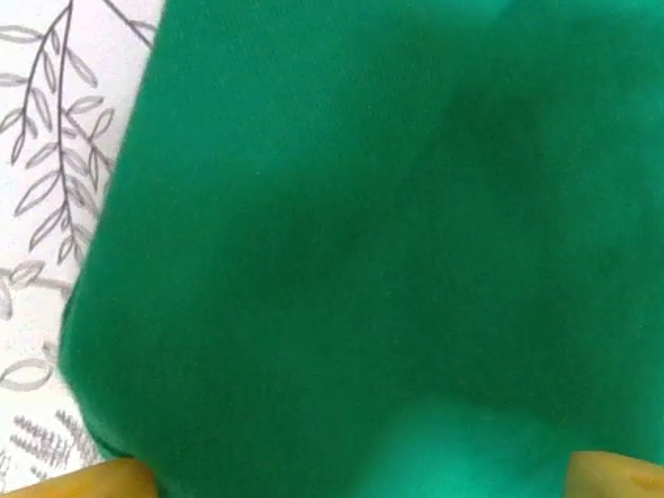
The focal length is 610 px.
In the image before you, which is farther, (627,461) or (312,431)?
(312,431)

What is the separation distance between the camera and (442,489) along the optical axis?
108mm

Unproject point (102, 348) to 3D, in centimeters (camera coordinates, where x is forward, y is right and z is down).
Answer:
(10.6, -4.0, 1.7)

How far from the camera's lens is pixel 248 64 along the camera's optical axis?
0.104 m

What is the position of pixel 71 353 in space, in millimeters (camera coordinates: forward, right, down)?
(110, -47, 19)

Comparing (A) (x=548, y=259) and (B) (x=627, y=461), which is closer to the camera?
(B) (x=627, y=461)

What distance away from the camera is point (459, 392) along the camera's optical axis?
0.350 ft

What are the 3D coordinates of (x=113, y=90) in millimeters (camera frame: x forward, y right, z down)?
(110, -39, -28)

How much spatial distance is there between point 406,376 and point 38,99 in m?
0.081

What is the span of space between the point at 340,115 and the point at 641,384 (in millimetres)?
69

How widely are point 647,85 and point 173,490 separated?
0.106 metres

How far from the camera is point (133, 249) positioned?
10.6 centimetres

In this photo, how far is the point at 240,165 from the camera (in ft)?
0.341

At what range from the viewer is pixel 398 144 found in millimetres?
106

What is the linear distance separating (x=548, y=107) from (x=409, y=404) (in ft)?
0.186

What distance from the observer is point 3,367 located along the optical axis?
0.111m

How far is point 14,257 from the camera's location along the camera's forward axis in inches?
4.32

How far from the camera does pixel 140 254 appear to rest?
105 mm

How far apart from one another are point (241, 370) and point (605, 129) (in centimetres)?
7.4
